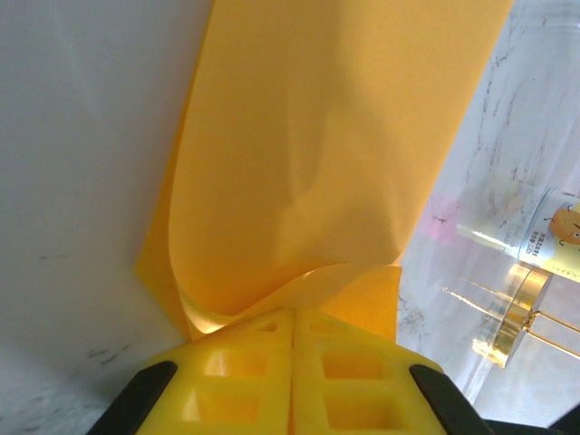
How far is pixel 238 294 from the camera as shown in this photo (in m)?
0.075

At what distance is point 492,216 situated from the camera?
0.207 m

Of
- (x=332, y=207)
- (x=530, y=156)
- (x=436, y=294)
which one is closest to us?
(x=332, y=207)

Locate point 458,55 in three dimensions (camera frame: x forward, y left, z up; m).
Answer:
(0.104, -0.050, 0.047)

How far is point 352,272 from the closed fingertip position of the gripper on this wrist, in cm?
2.4

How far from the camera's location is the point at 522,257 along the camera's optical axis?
0.337 m

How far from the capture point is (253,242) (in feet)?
0.237

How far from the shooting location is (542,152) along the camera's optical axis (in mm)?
241

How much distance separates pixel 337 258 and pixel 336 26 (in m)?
0.057

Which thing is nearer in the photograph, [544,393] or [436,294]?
[436,294]

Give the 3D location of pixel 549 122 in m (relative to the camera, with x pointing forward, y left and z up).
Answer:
(0.223, -0.166, 0.059)

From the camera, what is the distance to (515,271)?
36.3 centimetres

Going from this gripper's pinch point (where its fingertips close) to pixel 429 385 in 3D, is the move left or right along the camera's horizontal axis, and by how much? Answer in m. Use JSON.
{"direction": "right", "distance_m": 0.022}

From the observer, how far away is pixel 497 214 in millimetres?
214

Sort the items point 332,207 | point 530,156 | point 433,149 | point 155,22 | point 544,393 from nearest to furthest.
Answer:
1. point 155,22
2. point 332,207
3. point 433,149
4. point 530,156
5. point 544,393

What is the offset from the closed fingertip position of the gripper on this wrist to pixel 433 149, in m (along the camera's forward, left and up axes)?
(0.020, -0.046, 0.051)

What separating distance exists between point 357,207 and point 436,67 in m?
0.045

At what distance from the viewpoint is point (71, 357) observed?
53mm

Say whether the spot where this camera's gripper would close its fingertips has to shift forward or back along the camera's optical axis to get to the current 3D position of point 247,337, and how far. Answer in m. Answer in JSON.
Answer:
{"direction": "back", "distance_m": 0.022}

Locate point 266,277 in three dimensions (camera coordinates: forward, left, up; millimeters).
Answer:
(79, 5, -14)

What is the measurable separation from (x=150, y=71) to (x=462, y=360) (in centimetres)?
36.9

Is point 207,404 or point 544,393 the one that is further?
point 544,393

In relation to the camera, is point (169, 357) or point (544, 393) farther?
point (544, 393)

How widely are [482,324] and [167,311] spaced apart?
35.7 centimetres

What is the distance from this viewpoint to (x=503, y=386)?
0.616 meters

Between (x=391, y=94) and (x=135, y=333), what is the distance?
3.00 inches

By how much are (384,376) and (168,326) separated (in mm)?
40
